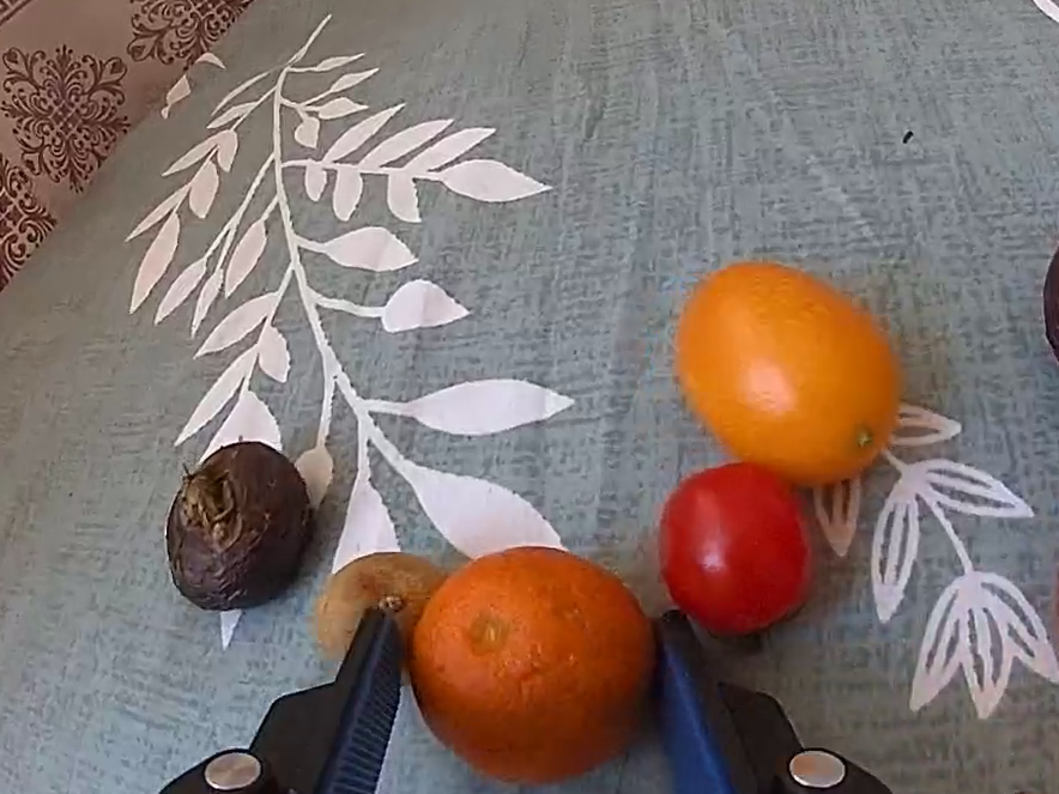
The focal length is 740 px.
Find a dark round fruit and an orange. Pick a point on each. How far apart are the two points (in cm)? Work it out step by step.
Dark round fruit: at (242, 509), depth ≈ 15.9 cm
Orange: at (528, 666), depth ≈ 10.3 cm
Offset in the image plane ≈ 6.6 cm
Depth offset = 15.9 − 10.3 = 5.6 cm
Distance = √(offset in the image plane² + depth offset²) = √(6.6² + 5.6²) = 8.7 cm
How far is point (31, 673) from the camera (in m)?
0.18
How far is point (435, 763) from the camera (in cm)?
13.0
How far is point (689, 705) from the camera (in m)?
0.09
